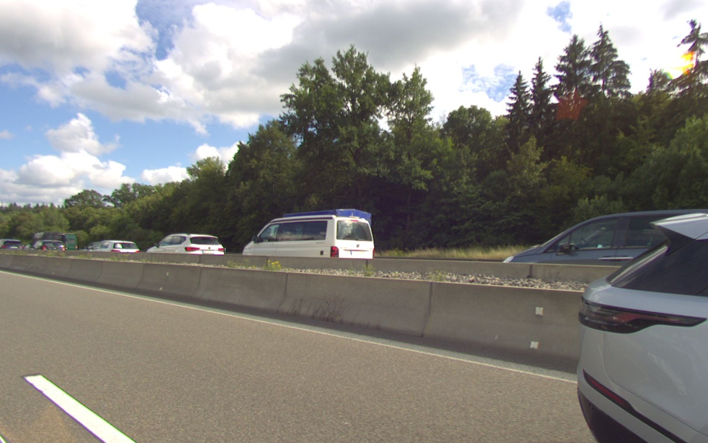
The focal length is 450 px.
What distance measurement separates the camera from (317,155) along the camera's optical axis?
184 feet

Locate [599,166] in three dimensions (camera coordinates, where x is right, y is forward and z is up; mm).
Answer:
(28988, 52538, 6258)

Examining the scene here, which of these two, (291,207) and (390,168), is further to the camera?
(291,207)

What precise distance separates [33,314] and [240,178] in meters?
64.8

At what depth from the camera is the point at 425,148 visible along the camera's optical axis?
5312 cm

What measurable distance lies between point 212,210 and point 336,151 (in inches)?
1270

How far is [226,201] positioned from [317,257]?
218 ft

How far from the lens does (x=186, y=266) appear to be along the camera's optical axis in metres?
12.5

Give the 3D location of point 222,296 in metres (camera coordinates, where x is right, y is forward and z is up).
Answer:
(-3.03, 10.53, -1.67)

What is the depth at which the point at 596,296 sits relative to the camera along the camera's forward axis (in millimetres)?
2090

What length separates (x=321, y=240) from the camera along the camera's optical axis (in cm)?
1261

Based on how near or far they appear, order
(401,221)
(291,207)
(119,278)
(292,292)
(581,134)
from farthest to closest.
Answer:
(291,207) → (581,134) → (119,278) → (292,292) → (401,221)

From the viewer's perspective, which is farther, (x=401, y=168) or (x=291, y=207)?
(x=291, y=207)

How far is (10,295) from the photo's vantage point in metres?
13.2

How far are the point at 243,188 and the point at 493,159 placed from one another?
1461 inches

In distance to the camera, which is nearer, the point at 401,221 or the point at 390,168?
the point at 401,221

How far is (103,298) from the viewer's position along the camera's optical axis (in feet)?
39.7

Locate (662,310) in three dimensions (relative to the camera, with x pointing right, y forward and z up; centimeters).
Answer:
(130, 185, -36)

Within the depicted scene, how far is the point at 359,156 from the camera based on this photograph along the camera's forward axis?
52461mm

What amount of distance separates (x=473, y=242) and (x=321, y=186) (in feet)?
70.2

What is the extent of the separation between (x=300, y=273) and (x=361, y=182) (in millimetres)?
47088

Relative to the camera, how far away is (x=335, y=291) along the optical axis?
806 cm

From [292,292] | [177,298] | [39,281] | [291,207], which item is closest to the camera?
[292,292]
